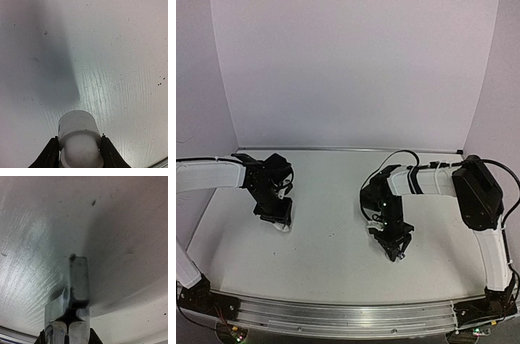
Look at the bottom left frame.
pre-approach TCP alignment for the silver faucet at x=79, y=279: right: 0.3 centimetres / up: 5.7 centimetres
